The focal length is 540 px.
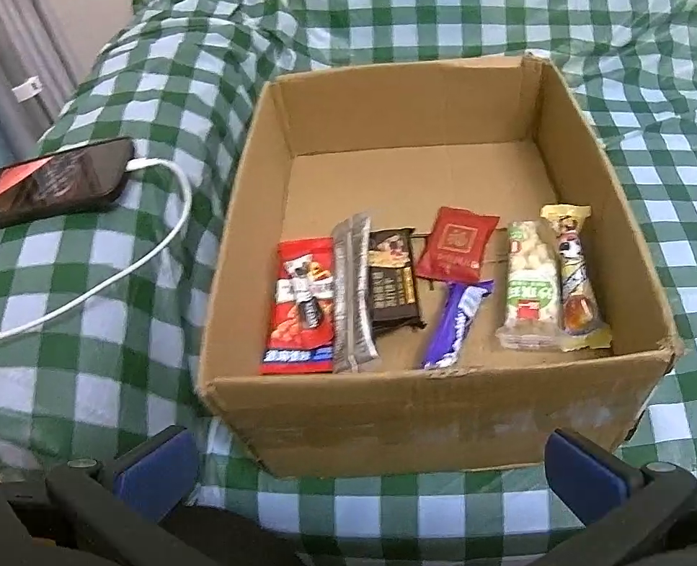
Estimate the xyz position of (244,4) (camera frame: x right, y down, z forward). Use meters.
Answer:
(-0.142, -0.374, 0.643)

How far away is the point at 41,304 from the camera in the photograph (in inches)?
12.63

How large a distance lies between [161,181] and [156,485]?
358 millimetres

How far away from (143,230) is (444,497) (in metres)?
0.300

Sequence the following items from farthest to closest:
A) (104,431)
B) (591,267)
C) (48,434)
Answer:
(591,267)
(104,431)
(48,434)

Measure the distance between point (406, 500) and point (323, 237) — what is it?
23.7 cm

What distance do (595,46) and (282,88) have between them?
419mm

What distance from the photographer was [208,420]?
40.9 centimetres

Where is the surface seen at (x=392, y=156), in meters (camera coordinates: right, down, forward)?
(0.045, -0.132, 0.549)

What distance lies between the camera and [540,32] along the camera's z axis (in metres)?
0.631

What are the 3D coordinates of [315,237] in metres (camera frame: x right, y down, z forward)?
(-0.030, -0.041, 0.486)

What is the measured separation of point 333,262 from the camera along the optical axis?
17.49 inches

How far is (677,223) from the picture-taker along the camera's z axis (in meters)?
0.467

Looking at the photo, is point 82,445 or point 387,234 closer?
point 82,445

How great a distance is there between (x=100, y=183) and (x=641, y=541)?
0.404 m

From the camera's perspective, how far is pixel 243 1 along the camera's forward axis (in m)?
0.644

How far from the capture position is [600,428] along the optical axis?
0.314 metres

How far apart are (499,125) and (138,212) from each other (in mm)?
360

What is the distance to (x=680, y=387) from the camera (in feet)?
1.183

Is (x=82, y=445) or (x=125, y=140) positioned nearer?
(x=82, y=445)

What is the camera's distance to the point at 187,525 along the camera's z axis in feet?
1.146

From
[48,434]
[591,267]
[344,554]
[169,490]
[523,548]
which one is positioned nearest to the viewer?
[169,490]

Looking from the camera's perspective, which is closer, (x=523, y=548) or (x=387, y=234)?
(x=523, y=548)
